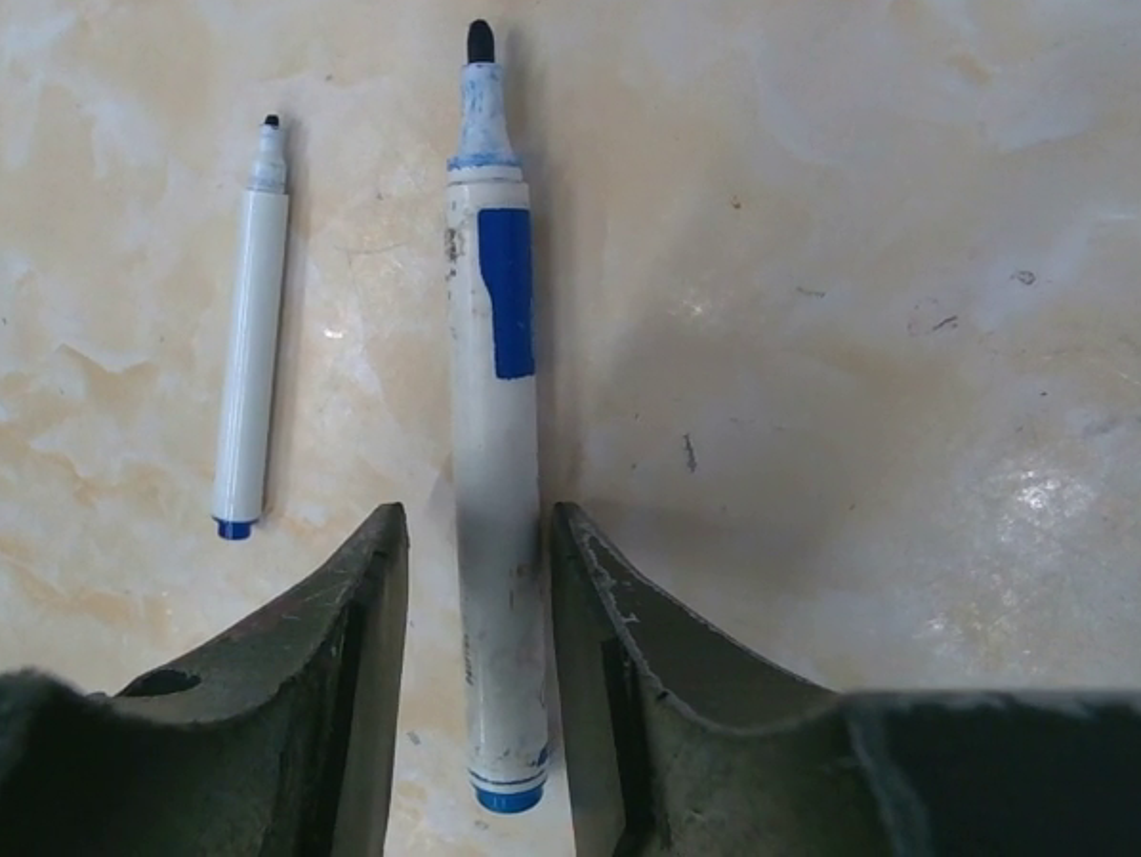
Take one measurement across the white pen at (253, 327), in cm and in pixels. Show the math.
Actual size: about 8.5 cm
Opposite edges: (233, 539), (274, 118)
Apparent size = sqrt((274 - 233)^2 + (539 - 118)^2) = 423 px
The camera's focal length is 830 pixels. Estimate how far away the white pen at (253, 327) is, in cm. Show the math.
Distance from the camera = focal length * actual size / apparent size = 830 * 8.5 / 423 = 16.7 cm
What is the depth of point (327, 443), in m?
0.168
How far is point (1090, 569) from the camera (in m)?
0.122
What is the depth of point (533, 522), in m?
0.145
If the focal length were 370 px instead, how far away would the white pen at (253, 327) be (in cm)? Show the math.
Distance from the camera = focal length * actual size / apparent size = 370 * 8.5 / 423 = 7.4 cm
